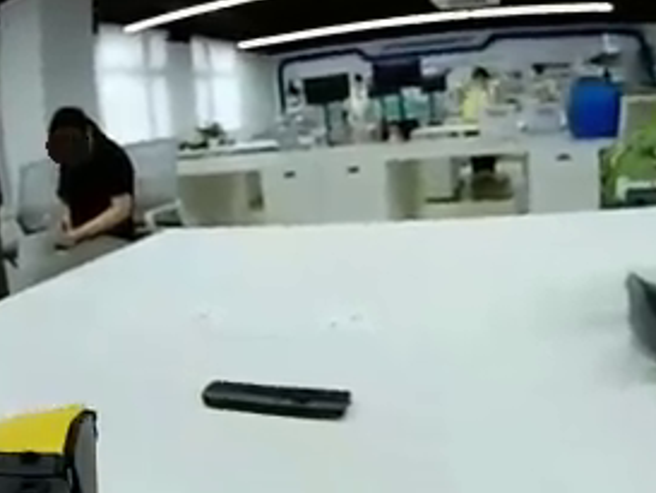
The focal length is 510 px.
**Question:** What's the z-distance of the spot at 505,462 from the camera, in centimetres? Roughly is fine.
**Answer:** About 36cm.

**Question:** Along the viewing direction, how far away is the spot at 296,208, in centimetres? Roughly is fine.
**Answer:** About 289cm.

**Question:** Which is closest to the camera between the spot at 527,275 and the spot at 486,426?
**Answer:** The spot at 486,426.

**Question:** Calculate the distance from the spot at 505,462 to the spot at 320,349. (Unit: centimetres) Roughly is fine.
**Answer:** About 29cm.

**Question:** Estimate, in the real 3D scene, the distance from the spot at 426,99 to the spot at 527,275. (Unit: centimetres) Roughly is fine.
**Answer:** About 389cm.

